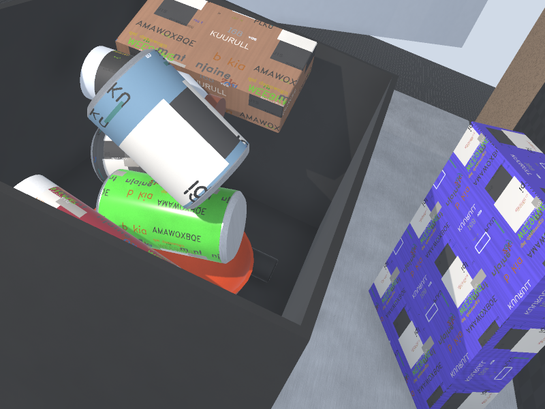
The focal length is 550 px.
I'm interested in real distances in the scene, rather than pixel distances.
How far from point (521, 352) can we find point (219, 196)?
291mm

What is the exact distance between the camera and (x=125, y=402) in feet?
1.024

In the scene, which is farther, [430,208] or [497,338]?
[430,208]

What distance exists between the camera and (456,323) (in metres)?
0.483

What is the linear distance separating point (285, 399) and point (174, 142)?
24.7 centimetres

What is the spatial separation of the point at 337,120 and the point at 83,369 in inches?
15.74

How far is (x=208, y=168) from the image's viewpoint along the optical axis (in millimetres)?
404

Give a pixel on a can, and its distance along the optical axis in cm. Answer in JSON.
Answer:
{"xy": [171, 221], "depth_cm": 46.2}

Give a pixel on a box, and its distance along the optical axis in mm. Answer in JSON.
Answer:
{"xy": [226, 55], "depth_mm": 510}

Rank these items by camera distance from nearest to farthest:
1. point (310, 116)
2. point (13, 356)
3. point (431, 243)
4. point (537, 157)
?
point (13, 356), point (537, 157), point (431, 243), point (310, 116)

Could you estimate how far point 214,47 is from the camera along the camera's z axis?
0.514 metres

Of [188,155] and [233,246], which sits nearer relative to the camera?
[188,155]

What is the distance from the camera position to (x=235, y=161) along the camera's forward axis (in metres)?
0.411

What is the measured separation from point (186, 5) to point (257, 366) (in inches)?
15.49

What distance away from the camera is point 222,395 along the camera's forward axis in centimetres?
28.3

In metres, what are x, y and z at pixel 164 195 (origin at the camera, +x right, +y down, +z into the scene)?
(-0.093, -0.007, 0.469)

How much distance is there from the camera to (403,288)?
56.7 centimetres

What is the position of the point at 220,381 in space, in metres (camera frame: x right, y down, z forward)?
(-0.027, 0.090, 0.278)

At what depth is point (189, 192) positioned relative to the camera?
0.412 m
